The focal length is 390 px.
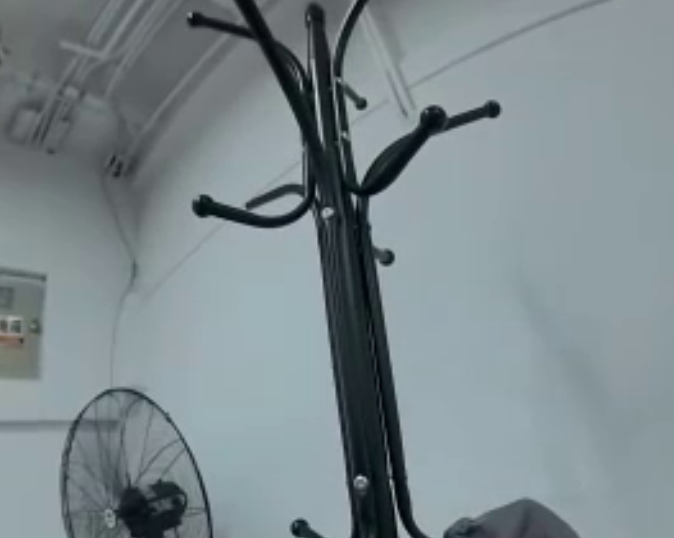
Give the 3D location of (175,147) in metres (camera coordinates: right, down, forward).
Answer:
(-0.960, -0.768, 2.399)

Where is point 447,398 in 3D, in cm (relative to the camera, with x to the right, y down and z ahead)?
(25.7, 29.1, 84.3)

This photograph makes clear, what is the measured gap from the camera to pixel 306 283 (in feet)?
4.226

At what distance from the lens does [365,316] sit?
356 mm

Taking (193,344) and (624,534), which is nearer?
(624,534)

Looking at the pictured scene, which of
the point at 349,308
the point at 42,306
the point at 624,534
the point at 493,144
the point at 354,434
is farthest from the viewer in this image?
the point at 42,306

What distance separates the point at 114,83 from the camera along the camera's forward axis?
216.7 centimetres

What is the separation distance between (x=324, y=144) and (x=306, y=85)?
0.126 meters

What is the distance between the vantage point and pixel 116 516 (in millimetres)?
1072

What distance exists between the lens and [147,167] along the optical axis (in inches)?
104.42

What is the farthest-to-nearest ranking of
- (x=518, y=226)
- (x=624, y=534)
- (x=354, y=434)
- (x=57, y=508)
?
1. (x=57, y=508)
2. (x=518, y=226)
3. (x=624, y=534)
4. (x=354, y=434)

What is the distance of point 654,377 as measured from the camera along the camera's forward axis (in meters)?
0.585

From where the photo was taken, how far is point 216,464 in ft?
4.448

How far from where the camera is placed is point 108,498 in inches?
43.22

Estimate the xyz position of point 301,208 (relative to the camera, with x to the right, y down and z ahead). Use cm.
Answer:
(-3.7, -6.2, 41.8)

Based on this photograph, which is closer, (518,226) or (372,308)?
(372,308)

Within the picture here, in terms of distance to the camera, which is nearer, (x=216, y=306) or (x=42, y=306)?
(x=216, y=306)

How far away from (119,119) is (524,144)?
2.349 metres

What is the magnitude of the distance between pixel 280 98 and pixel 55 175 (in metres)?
1.644

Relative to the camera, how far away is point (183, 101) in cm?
232.0

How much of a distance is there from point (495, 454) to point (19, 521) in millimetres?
2159

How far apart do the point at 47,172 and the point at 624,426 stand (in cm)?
309.4

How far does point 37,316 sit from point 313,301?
171.1 cm
